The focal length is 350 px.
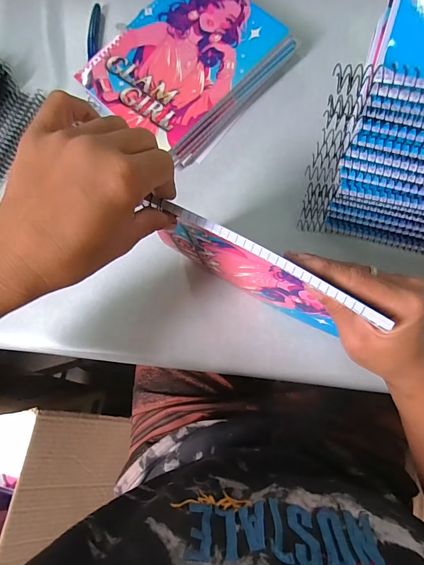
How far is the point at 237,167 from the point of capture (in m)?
0.411

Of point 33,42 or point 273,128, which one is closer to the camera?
point 273,128

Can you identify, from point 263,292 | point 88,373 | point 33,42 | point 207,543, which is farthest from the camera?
point 88,373

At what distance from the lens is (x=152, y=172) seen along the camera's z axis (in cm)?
19.8

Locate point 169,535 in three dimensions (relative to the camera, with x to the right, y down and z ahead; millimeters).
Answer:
(-27, 162, 210)

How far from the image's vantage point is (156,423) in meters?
0.473

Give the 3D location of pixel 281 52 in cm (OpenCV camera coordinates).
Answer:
(7.7, -25.4, 40.3)

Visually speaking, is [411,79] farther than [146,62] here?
No

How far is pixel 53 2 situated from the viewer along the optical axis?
48.4 centimetres

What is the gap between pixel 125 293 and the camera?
386 mm

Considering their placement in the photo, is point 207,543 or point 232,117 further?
point 232,117

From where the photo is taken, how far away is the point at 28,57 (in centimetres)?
46.2

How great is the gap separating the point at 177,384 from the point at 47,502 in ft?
0.851

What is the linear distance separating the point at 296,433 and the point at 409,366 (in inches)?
7.81

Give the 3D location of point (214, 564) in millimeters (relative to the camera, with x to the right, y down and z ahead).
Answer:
(1, 167, 194)

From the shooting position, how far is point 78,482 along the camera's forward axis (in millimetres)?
510

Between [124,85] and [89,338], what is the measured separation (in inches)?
11.06

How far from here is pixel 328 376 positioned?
35.1 cm

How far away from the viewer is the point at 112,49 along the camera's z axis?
407mm

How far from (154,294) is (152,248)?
0.175ft

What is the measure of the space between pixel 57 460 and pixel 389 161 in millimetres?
558

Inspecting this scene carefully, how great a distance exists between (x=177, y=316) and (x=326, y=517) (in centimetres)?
22.4

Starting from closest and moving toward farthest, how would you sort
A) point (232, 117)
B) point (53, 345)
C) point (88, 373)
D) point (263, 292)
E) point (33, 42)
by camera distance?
point (263, 292), point (53, 345), point (232, 117), point (33, 42), point (88, 373)
